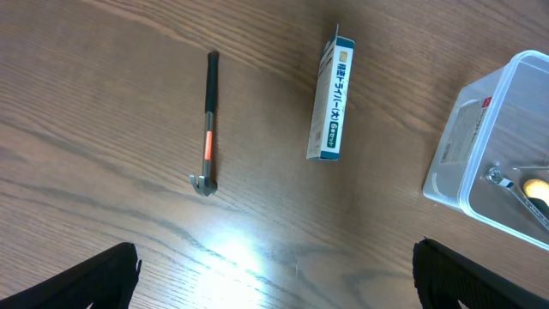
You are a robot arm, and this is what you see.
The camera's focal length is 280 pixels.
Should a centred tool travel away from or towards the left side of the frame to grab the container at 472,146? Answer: Away from.
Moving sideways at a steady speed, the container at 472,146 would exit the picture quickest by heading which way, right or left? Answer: Right.
